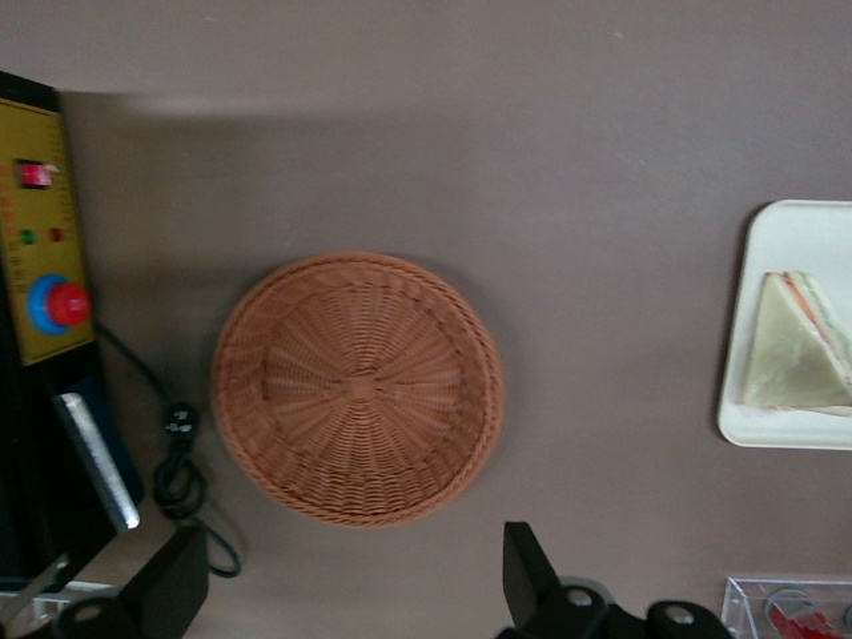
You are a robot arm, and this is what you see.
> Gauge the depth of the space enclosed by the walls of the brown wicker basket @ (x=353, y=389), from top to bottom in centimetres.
4.4 cm.
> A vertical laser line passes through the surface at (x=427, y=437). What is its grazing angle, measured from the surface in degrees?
82°.
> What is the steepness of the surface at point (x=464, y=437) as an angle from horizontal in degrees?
54°.
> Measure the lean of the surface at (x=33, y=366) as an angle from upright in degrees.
2°.
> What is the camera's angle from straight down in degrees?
12°.
